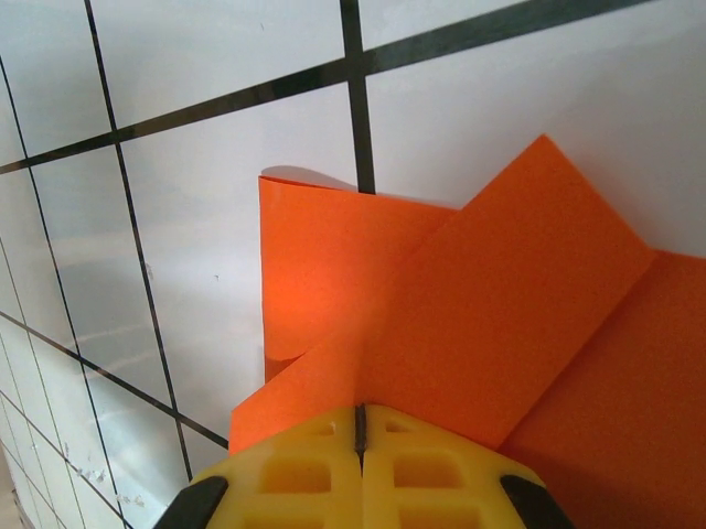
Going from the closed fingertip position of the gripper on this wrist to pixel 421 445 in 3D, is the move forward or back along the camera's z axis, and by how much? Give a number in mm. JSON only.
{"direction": "back", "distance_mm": 21}

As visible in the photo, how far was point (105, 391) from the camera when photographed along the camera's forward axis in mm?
211

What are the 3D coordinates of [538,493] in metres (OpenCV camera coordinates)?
(0.025, 0.031, 0.059)

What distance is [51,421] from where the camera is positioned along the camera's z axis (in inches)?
12.31

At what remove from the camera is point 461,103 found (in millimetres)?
64

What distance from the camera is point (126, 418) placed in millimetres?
201

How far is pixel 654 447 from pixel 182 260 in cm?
11.9

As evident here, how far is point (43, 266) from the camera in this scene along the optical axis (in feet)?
0.747

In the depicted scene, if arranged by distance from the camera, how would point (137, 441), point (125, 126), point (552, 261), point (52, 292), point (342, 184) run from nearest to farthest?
point (552, 261) → point (342, 184) → point (125, 126) → point (137, 441) → point (52, 292)

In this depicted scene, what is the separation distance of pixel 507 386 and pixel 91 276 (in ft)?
0.589

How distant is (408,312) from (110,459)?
23.1 centimetres

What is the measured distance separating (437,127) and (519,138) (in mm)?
13

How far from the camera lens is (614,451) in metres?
0.062

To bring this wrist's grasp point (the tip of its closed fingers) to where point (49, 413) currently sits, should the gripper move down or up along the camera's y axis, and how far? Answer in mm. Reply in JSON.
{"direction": "down", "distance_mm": 69}

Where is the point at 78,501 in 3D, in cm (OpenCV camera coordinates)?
(-20.3, 17.3, 32.0)

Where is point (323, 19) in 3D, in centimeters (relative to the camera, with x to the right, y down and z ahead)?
(-0.5, -4.4, 7.6)

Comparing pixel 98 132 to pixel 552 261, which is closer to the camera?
pixel 552 261

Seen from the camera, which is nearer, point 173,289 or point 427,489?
point 427,489

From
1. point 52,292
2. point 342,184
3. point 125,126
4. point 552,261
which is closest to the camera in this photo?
point 552,261

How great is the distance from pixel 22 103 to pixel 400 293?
20.1 cm

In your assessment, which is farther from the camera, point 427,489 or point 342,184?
point 342,184

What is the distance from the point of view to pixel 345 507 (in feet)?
0.187

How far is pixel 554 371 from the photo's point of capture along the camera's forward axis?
6.4cm

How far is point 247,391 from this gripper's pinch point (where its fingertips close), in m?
0.045

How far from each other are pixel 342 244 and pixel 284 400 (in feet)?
0.148

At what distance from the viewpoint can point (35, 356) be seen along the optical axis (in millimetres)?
293

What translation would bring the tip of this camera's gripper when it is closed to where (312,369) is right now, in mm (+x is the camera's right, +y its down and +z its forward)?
(-11, -12, 4)
